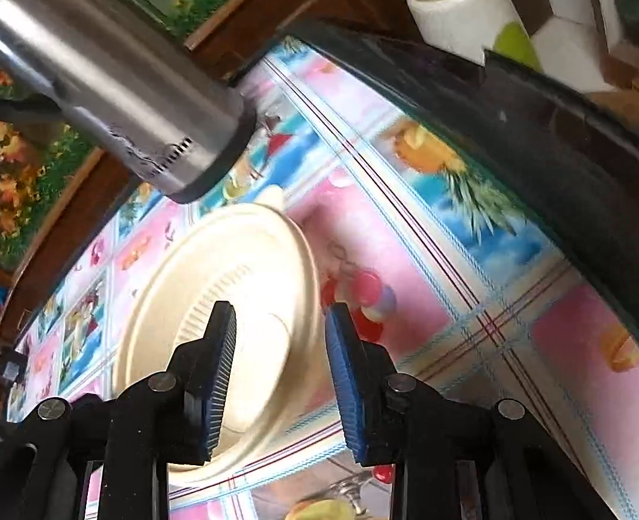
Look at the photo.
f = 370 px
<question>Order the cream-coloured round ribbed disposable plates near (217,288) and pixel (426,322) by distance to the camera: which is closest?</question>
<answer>Pixel (426,322) is closer to the camera.</answer>
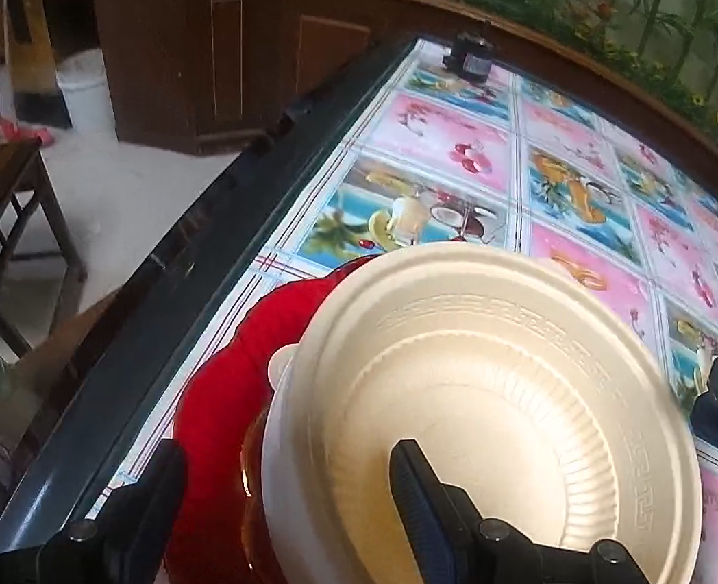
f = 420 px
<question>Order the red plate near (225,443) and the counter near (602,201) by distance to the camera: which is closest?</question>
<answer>The red plate is closer to the camera.</answer>
